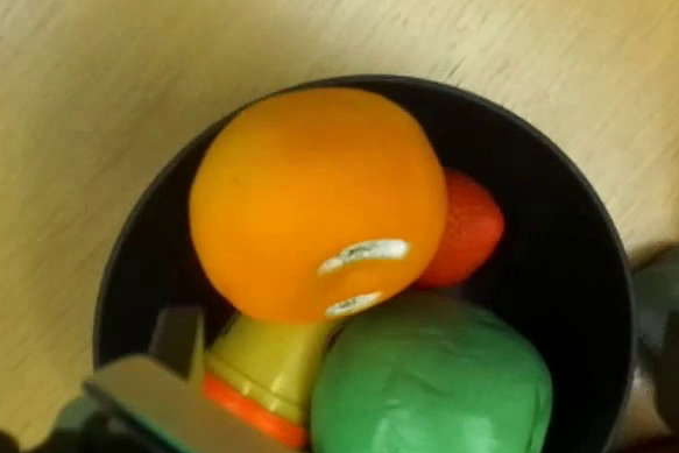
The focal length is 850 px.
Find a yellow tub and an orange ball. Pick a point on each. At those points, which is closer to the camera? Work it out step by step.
Yellow tub: pixel (277, 359), depth ~ 28.9 cm
Orange ball: pixel (316, 190), depth ~ 22.1 cm
Comparison: 22.1 < 28.9
Closer to the camera: orange ball
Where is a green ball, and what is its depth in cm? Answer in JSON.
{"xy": [439, 410], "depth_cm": 26.1}
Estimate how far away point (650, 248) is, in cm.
33.8
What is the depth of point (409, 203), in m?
0.228
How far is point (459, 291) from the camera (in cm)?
32.4
